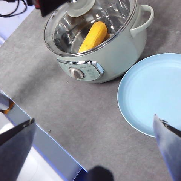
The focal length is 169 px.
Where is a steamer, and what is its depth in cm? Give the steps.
Location: (119, 56)
Edges: (44, 41), (146, 41)
Size in pixels = 146 - 44 = 102 px
Physical size ≈ 25.2 cm
Distance = focal length × physical size / size in pixels = 169 × 25.2 / 102 = 41.8 cm
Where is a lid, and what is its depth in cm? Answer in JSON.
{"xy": [116, 15], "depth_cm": 47.5}
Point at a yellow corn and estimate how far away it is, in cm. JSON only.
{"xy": [93, 36], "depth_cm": 44.4}
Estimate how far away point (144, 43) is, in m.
0.429
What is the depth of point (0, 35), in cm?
136.3
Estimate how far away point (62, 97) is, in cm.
50.3
